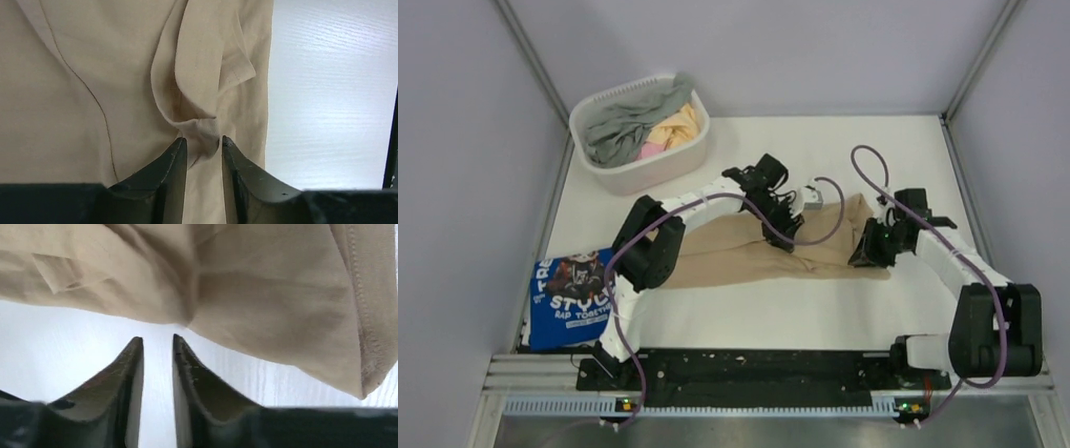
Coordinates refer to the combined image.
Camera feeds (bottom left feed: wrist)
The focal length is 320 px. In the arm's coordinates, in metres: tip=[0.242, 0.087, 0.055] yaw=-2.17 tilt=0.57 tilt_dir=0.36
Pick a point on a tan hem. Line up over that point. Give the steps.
Tan hem: at (82, 234)
Where the gripper would land: (184, 312)
Gap right in the picture ≈ -0.056 m
Gap up in the picture ≈ 0.038 m
Picture right, in the arm's axes = (cos(yaw), sin(yaw)) = (cos(-2.17), sin(-2.17)) = (-0.564, -0.826)
Picture up, in the arm's axes = (-sin(yaw), cos(yaw)) = (0.826, -0.564)
Move = gap right · picture right + gap up · picture up = -0.056 · (-0.564, -0.826) + 0.038 · (0.826, -0.564) = (0.063, 0.025) m
Target = tip + move = (0.242, 0.087) + (0.063, 0.025) = (0.305, 0.112) m
Length of the move = √(0.063² + 0.025²) = 0.068 m
Lined up before the move (within 0.02 m)? 0.068 ≥ 0.02, so no
